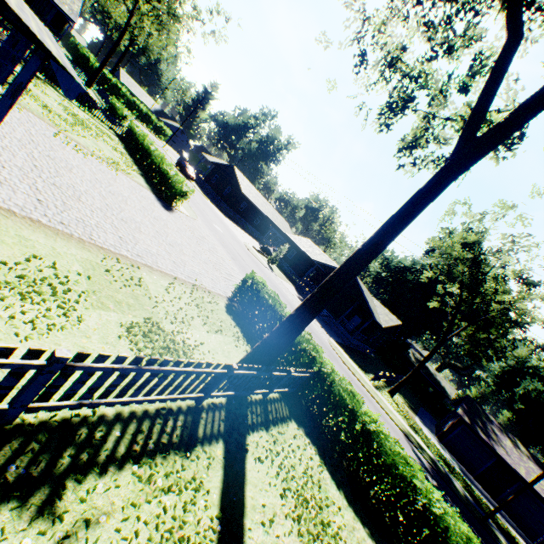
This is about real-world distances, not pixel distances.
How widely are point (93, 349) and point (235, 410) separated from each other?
12.3 feet

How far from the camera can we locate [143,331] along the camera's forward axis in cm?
679

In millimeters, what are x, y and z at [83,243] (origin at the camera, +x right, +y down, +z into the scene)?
(-5432, -822, 7848)

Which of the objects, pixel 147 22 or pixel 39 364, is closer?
pixel 39 364

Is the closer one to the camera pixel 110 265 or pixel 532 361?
pixel 110 265

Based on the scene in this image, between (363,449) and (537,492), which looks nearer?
(363,449)

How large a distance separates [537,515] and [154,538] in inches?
1430

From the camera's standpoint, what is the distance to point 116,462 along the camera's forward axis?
4.07 meters

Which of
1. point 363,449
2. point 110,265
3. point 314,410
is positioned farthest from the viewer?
point 314,410

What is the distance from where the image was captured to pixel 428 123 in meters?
11.2

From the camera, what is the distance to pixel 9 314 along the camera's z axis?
4.52 m

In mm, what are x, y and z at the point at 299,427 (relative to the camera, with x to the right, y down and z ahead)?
(911, 5115, 8969)

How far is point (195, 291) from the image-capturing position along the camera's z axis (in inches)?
440

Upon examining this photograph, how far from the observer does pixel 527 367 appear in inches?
2152

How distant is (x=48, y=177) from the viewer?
30.5ft

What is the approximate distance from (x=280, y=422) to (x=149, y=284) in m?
6.01

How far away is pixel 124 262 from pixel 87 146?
37.4 ft

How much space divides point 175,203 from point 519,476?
38.4 meters

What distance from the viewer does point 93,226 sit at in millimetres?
9047

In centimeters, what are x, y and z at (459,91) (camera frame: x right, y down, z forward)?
(515, -496, 747)

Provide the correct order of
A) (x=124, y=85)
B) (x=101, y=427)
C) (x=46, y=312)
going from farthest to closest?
1. (x=124, y=85)
2. (x=46, y=312)
3. (x=101, y=427)

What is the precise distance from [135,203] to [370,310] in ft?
86.1

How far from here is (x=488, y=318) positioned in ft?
90.5
